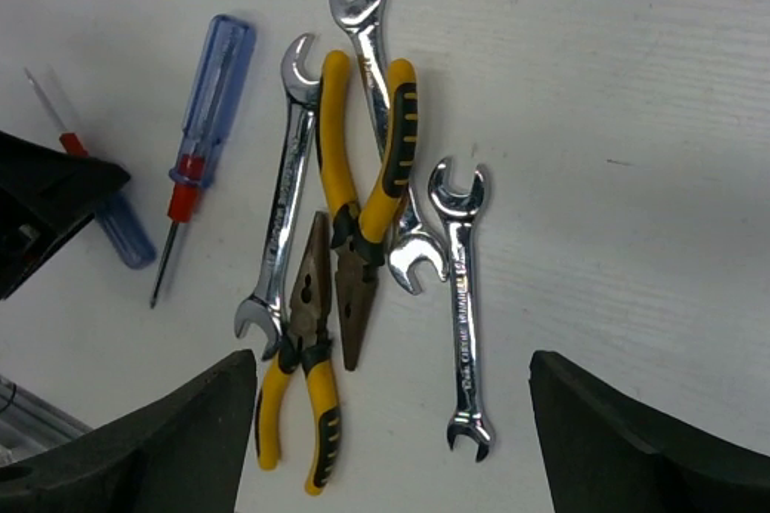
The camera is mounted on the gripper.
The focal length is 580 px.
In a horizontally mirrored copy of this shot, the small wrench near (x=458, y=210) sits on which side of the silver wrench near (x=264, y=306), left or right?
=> Left.
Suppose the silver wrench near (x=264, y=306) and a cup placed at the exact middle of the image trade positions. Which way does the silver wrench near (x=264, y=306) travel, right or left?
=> Right.
